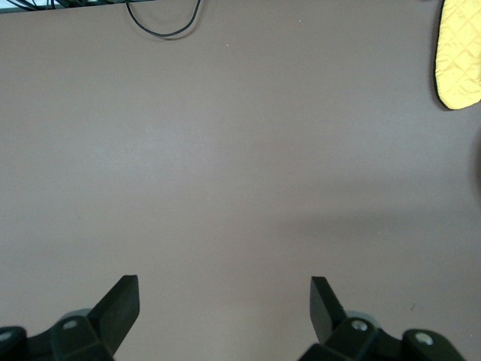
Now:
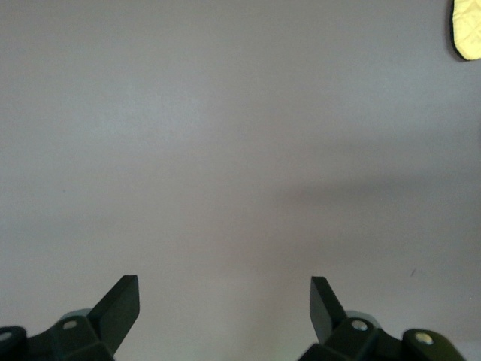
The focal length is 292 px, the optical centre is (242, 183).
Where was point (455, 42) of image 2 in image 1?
[439, 94]
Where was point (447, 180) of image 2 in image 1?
[440, 217]
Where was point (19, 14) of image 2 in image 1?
[58, 62]
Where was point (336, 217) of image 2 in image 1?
[336, 250]
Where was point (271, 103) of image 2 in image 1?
[276, 142]
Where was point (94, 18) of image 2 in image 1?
[121, 66]
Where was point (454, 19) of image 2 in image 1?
[436, 75]
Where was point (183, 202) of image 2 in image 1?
[191, 232]
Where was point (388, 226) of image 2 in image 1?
[387, 260]
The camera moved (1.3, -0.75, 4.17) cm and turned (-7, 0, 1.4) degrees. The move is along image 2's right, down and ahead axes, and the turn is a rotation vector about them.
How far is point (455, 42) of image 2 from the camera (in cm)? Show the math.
Same point in image 1: (439, 94)
Lens distortion: small
Without the rotation = (439, 94) rotated by (7, 0, -1.4) degrees = (446, 48)
Parallax in x = 446 - 455 = -9 px, too small to triangulate
Estimated depth ≈ 51.3 cm
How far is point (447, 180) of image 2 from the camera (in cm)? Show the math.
Same point in image 1: (440, 217)
Lens distortion: small
Without the rotation = (440, 217) rotated by (7, 0, -1.4) degrees = (439, 176)
Parallax in x = 439 - 447 = -8 px, too small to triangulate
Estimated depth ≈ 57.3 cm
